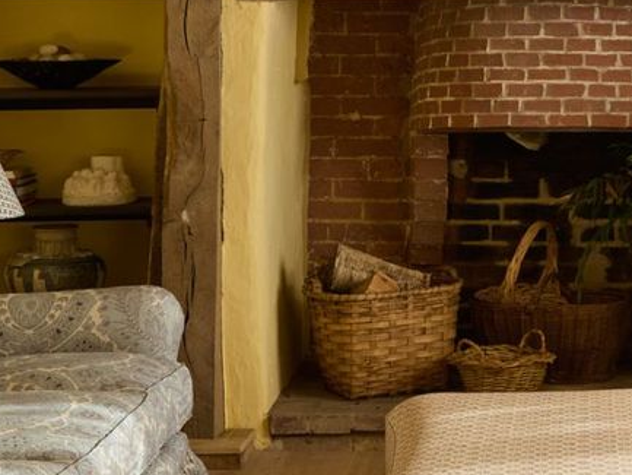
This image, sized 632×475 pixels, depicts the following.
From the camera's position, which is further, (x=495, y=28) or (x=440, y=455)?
(x=495, y=28)

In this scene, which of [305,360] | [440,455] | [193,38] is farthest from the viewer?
[305,360]

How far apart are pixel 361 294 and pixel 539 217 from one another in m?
1.06

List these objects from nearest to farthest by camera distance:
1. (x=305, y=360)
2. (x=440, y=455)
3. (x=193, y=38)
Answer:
(x=440, y=455) < (x=193, y=38) < (x=305, y=360)

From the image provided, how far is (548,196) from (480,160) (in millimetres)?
274

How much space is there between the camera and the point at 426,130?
542 centimetres

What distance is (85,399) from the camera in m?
3.26

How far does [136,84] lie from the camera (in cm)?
532

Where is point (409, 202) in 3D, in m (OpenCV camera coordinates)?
(0.32, -0.12, 5.70)

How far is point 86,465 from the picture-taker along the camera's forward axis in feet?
9.62

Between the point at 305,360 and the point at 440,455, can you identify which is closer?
the point at 440,455

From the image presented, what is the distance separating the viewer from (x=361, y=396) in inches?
200

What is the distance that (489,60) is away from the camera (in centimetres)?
523

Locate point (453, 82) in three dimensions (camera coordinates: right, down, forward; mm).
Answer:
(443, -502, 5299)

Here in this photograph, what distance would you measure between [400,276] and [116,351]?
174 centimetres

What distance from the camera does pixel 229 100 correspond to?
4880 mm

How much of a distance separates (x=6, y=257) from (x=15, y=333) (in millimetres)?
1759

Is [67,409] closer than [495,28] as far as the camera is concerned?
Yes

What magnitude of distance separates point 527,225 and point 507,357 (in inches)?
39.0

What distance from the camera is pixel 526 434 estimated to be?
3103 millimetres

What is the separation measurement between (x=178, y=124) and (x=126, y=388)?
1.51 metres

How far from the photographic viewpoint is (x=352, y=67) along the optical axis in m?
5.76

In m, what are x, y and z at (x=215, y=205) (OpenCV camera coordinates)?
(-0.28, -0.09, 4.78)
